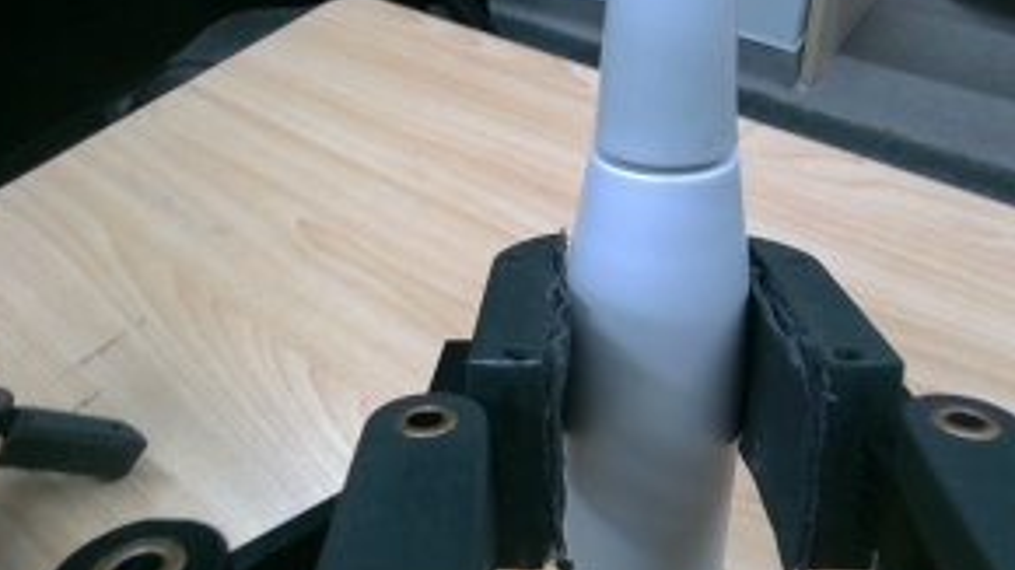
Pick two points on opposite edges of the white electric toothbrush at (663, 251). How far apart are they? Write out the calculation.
Actual size: about 2.1 cm
Edges: (568, 249), (746, 254)
Size in pixels = sqrt((746 - 568)^2 + (254 - 249)^2) = 178 px
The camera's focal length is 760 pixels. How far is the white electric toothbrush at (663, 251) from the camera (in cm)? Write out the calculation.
Depth = focal length * actual size / size in pixels = 760 * 2.1 / 178 = 9.0 cm
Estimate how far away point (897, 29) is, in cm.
154.3
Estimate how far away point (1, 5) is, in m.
1.111
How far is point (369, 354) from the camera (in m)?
0.305
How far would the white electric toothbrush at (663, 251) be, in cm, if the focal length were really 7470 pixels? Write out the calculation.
Depth = focal length * actual size / size in pixels = 7470 * 2.1 / 178 = 88.1 cm
